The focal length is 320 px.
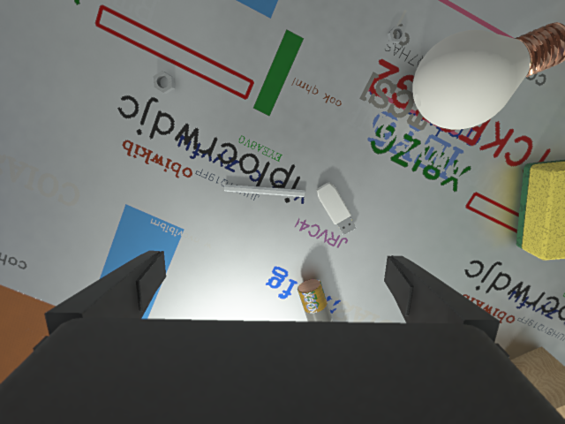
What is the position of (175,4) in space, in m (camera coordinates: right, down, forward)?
(-0.074, -0.143, 0.224)

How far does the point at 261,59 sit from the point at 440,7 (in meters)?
0.128

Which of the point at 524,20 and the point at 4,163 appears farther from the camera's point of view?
the point at 4,163

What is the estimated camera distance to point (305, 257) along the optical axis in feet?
0.901

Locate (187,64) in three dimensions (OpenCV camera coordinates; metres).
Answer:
(-0.069, -0.107, 0.234)

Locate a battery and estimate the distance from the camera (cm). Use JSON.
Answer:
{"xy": [314, 301], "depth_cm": 26.2}

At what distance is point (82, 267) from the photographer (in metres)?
0.278

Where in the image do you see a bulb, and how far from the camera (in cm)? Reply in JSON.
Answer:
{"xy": [481, 72], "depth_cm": 18.0}

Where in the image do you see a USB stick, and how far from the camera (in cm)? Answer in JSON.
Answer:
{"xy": [335, 208], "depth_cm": 25.4}

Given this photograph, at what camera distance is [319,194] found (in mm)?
252

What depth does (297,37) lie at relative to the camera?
22.9 cm

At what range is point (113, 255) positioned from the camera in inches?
10.82

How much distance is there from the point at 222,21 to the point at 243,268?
0.620 feet

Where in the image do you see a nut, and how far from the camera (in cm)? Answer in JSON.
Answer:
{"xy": [158, 82], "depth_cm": 23.4}

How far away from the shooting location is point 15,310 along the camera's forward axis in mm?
1041

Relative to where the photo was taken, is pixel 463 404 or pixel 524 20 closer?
pixel 463 404

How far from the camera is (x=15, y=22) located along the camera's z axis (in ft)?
0.744

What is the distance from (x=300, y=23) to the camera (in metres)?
0.226

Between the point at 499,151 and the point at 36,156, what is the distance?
360mm

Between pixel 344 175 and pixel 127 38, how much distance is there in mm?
187

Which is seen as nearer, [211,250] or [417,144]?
[417,144]
